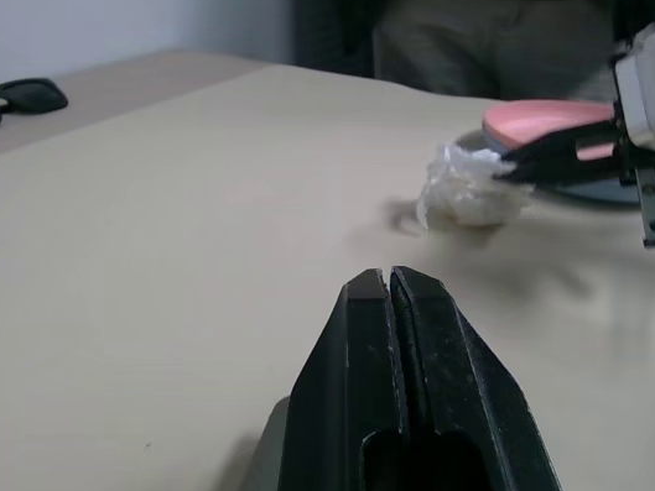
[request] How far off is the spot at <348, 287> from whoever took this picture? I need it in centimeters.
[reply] 8.5 centimeters
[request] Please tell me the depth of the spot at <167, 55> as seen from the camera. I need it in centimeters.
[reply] 77.4 centimeters
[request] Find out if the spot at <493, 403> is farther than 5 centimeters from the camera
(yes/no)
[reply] Yes
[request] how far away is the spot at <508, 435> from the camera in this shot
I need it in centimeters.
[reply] 5.8 centimeters
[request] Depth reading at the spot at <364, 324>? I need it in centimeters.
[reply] 7.3 centimeters
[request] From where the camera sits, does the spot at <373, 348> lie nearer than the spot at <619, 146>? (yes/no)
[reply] Yes
